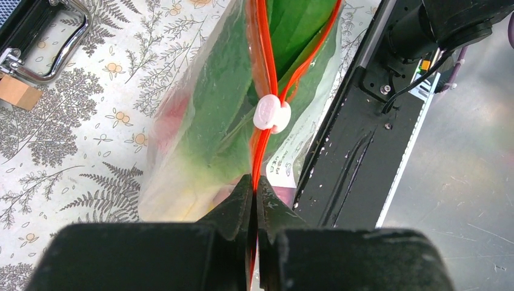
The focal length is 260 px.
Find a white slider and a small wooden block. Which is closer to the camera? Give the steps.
White slider: at (272, 116), depth ≈ 11.6 cm
Small wooden block: at (22, 95), depth ≈ 27.2 cm
Compare the depths: 11.6 < 27.2
Closer: white slider
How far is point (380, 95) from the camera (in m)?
0.377
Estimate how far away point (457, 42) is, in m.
0.289
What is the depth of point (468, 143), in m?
0.408
